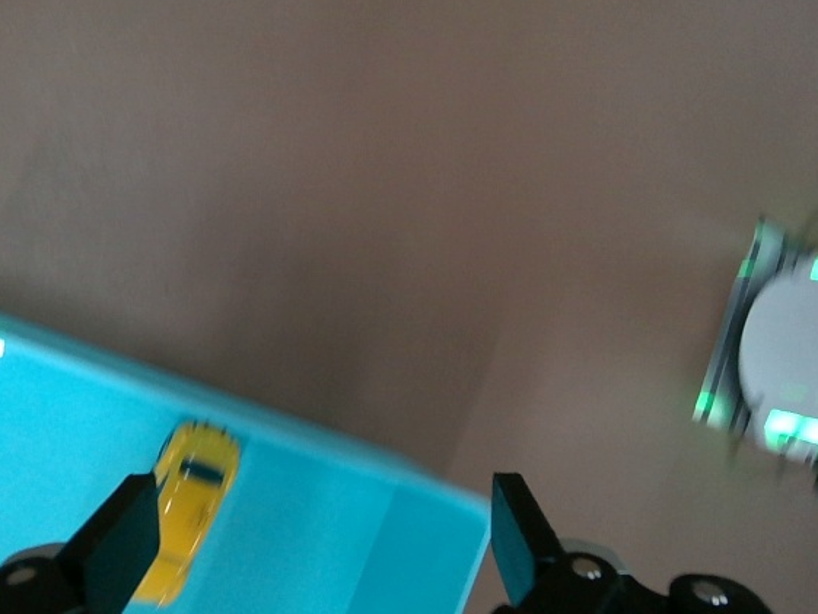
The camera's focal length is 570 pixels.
The turquoise bin seen at [22, 423] lies to the gripper's left.
The Euclidean distance from the gripper fingertips to the yellow beetle car seen at [197, 467] is 18.7 centimeters.
Along the tool axis, the turquoise bin seen at [22, 423] sits beyond the tool tip by 14.8 centimeters.
